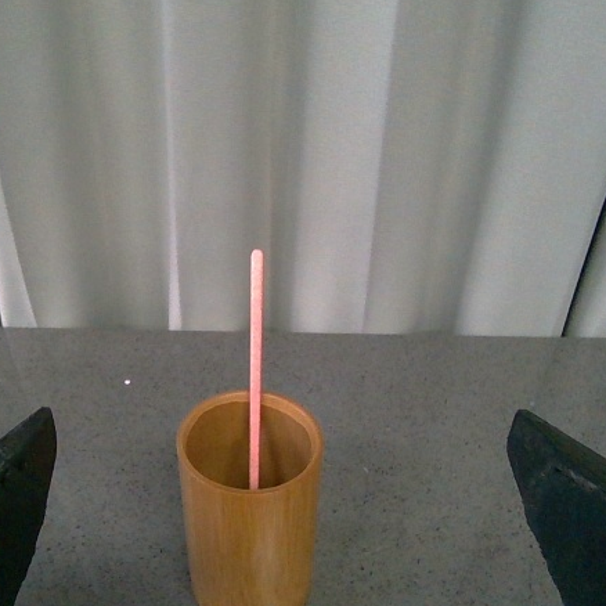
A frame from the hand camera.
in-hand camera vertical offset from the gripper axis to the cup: 190 mm down
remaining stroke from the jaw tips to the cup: 117 mm
